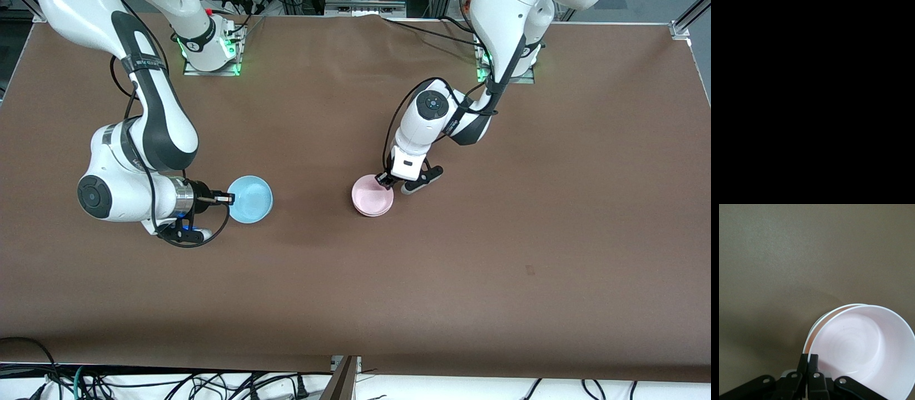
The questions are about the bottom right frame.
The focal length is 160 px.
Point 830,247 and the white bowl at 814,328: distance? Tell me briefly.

They're about 10.6 cm apart.

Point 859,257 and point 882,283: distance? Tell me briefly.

They're about 4.9 cm apart.

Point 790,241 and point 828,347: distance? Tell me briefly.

They're about 13.3 cm apart.

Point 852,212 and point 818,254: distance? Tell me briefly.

They're about 7.2 cm apart.

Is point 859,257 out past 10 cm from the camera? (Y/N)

Y

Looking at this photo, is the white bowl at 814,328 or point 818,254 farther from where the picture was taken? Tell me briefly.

The farther one is point 818,254.

